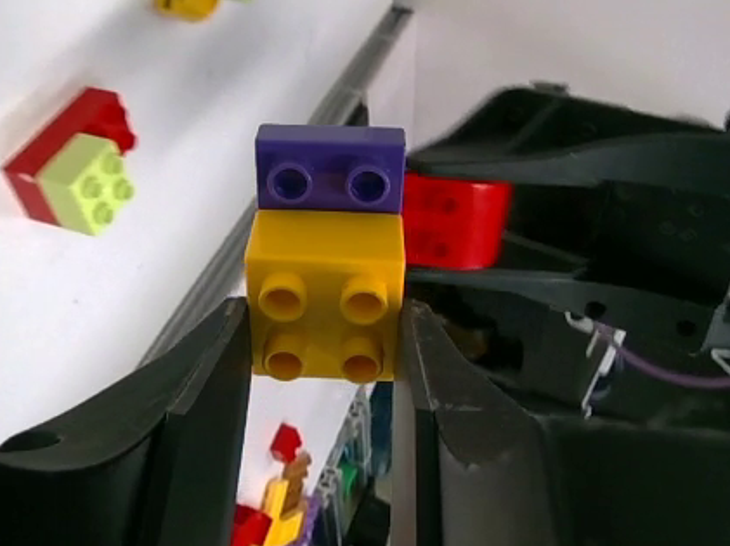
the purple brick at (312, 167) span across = 2 centimeters
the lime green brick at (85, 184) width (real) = 4 centimeters
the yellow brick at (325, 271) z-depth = 13 centimeters
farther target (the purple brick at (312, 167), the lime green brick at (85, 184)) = the lime green brick
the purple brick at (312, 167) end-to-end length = 3 centimeters
